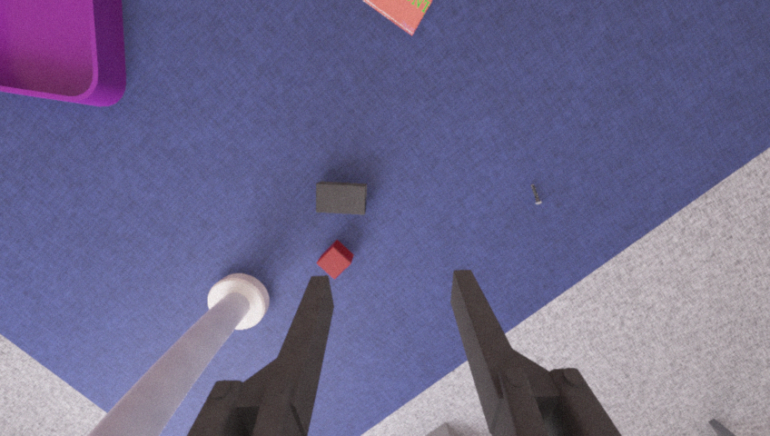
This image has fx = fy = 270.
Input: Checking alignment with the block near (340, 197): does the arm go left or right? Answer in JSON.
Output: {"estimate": "left"}
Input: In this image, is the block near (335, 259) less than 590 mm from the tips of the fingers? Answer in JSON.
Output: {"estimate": true}
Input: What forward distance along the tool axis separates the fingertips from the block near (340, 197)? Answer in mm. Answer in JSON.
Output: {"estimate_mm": 256}
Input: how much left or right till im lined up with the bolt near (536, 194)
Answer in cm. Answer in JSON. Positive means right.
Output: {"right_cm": 22.5}
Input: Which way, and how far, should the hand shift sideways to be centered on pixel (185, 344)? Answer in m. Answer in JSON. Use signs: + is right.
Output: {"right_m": -0.224}
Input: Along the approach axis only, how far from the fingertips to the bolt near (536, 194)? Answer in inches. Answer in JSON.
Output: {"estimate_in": 11.0}
